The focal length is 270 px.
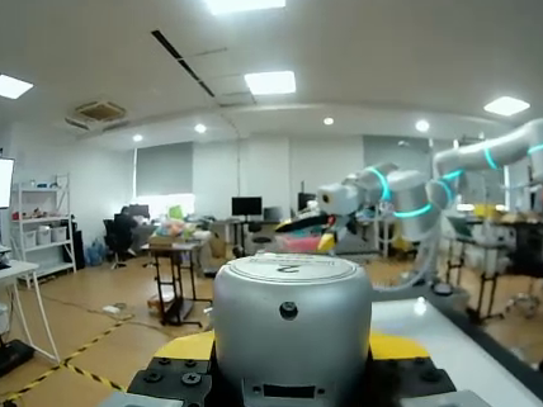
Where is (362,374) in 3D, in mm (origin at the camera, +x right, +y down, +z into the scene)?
(29, 57, 72)

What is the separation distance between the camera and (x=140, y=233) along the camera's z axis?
5221mm

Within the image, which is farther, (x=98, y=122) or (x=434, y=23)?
(x=98, y=122)

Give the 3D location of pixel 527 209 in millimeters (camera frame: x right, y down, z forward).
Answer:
(4813, 30, 3373)

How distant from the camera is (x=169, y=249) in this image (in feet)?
6.80

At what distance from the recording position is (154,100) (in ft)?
11.46

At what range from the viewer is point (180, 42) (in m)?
2.16

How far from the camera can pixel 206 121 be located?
434.6cm

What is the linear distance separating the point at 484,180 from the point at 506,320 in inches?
138.09

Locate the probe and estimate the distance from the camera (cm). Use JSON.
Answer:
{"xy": [291, 374], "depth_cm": 6.7}

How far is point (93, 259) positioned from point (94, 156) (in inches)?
81.76

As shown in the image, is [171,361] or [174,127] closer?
[171,361]

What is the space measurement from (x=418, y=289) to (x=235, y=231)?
4.49 m

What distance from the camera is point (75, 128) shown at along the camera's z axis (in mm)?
3864

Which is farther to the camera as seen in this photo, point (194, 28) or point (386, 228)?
point (386, 228)

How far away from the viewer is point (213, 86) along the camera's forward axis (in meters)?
3.32

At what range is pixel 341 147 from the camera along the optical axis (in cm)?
526.0

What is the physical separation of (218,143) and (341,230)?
5192mm
